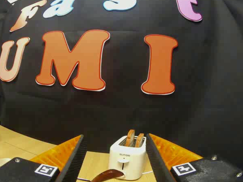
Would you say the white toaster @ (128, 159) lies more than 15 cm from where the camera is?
yes
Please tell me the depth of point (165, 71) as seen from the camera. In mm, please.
That's 589 mm.
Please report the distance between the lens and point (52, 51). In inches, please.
That's 22.7 in.
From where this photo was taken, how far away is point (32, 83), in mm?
The camera is 580 mm from point (32, 83).
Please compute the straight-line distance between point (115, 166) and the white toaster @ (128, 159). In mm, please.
~61 mm
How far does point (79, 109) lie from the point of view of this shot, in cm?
Maybe 60.1 cm.
